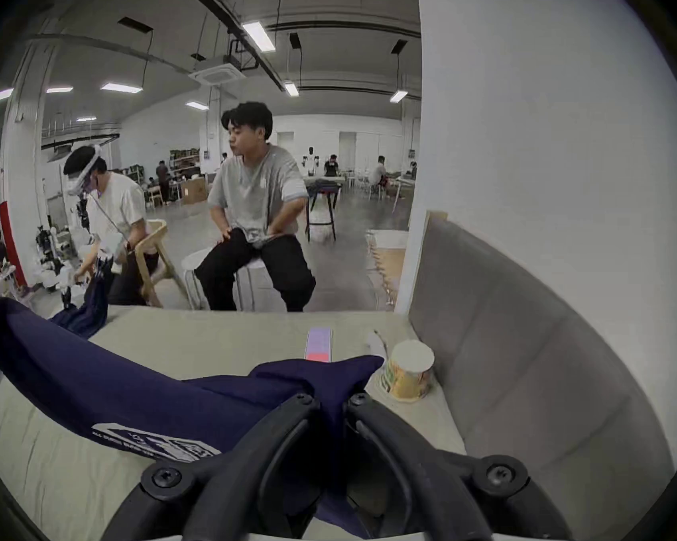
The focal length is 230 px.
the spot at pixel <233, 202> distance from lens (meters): 1.076
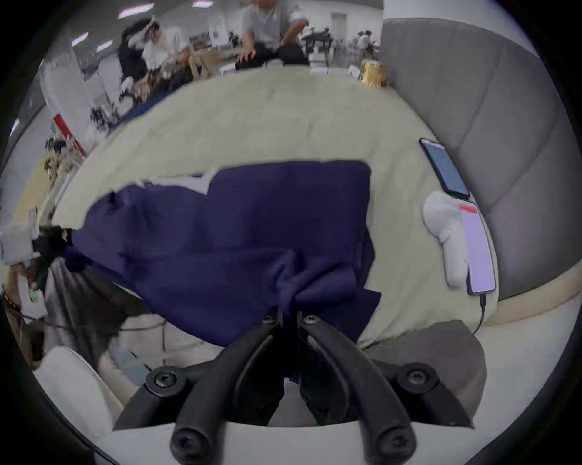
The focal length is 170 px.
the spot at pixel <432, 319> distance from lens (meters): 0.140
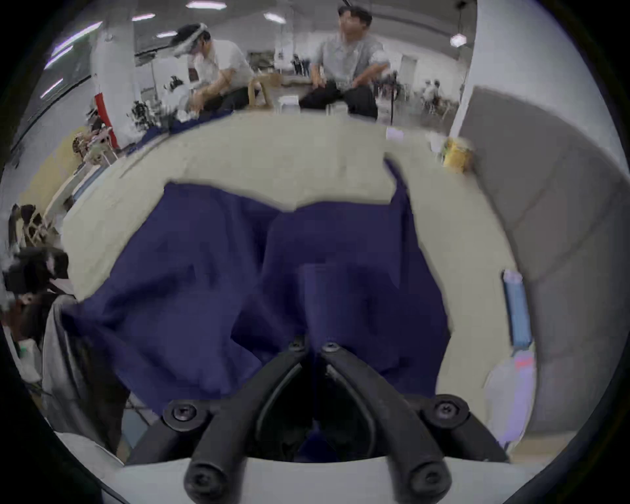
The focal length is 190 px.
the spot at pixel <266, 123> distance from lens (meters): 0.603
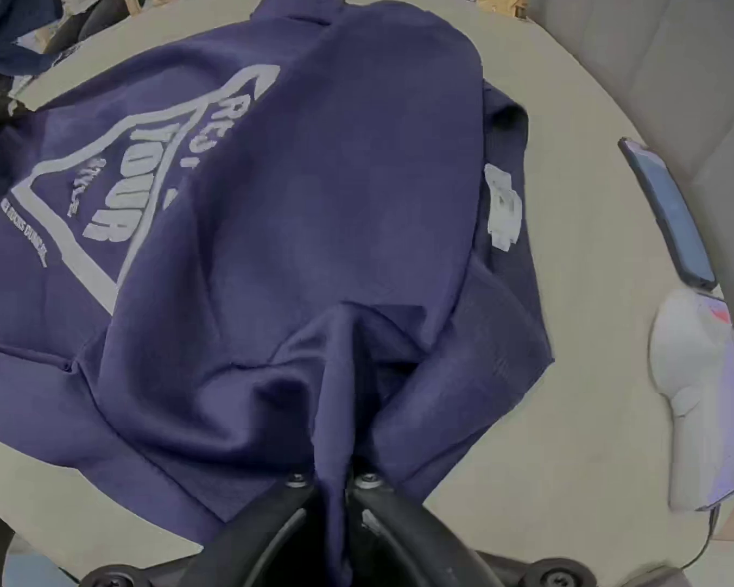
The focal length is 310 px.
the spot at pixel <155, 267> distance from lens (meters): 0.111
